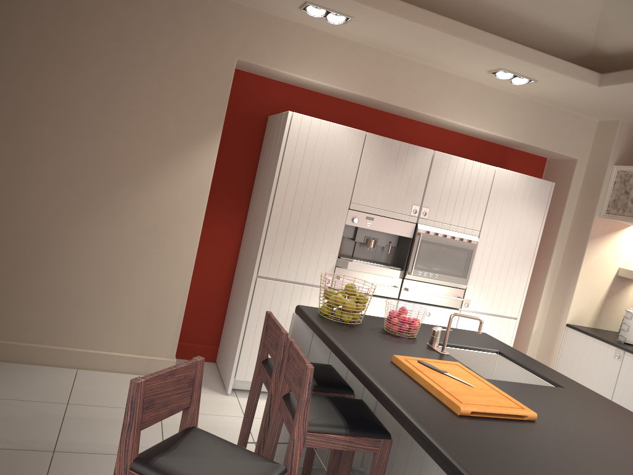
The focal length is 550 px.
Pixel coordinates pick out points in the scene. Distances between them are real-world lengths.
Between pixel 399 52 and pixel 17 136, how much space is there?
3.01 meters

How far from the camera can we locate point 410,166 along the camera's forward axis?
450 cm

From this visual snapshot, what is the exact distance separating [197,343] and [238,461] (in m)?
3.16

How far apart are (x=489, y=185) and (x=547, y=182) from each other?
599 mm

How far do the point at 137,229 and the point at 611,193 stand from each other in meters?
4.26

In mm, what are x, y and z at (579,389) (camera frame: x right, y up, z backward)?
(1369, -810, -2853)

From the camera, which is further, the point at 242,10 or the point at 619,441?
the point at 242,10

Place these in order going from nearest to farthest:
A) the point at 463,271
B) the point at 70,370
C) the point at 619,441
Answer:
the point at 619,441 → the point at 70,370 → the point at 463,271

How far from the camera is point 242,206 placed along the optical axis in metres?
4.87

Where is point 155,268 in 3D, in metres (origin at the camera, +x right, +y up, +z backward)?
(-1.26, -0.27, -4.30)

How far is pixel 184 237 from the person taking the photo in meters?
4.34

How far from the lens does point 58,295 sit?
412 cm

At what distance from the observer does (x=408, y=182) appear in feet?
14.8

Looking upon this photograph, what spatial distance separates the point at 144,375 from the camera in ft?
14.3

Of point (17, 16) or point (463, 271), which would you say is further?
point (463, 271)

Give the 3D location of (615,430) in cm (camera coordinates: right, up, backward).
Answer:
(127, -83, -233)

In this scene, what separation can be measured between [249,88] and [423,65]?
1519 millimetres

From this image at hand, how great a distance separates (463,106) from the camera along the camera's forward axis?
16.1ft

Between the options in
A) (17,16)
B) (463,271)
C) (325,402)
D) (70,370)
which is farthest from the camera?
(463,271)

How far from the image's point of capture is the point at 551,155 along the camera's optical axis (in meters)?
5.53

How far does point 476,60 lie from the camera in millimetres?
4332

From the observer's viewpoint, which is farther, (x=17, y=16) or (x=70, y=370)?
(x=70, y=370)

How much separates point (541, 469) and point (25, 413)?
3.03 meters
